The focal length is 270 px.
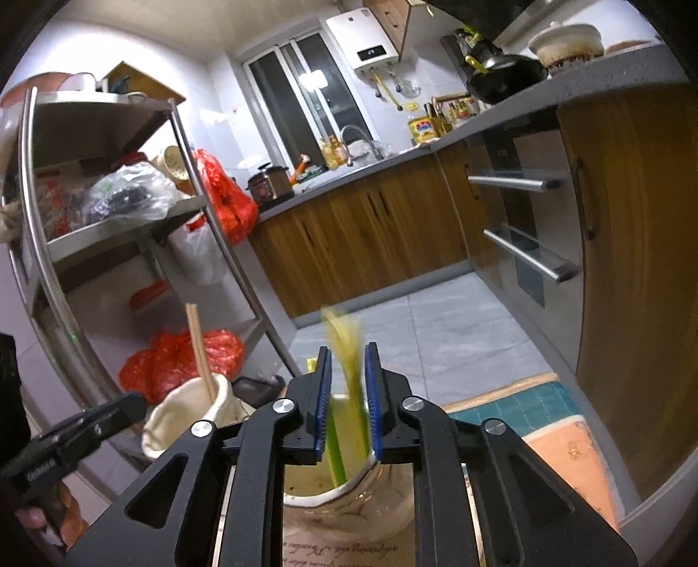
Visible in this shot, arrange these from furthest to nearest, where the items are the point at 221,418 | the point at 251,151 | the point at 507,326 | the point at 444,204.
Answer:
the point at 251,151, the point at 444,204, the point at 507,326, the point at 221,418

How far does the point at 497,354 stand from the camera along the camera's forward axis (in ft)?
2.907

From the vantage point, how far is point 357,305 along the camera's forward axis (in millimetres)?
1685

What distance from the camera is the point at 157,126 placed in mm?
616

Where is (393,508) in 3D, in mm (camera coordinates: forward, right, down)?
(109, 24, 120)

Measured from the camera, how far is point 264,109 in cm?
183.1

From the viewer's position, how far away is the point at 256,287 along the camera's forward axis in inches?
59.89

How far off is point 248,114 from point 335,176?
0.867m

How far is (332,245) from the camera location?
1545 mm

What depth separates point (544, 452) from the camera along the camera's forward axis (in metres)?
0.131

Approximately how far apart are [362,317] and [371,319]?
6.7 cm

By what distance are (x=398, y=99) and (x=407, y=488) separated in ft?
7.027

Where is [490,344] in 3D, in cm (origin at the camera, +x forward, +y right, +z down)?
(94.7, 55.8, 22.3)

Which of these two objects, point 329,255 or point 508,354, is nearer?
point 508,354

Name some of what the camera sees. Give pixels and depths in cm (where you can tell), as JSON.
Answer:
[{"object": "blurred yellow utensil", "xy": [345, 344]}, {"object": "green stick", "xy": [336, 449]}, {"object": "metal shelf rack", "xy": [221, 240], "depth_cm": 74.2}]

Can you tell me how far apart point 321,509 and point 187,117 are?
6.259ft

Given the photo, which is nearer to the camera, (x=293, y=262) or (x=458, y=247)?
(x=458, y=247)

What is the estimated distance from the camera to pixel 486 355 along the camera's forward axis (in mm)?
912
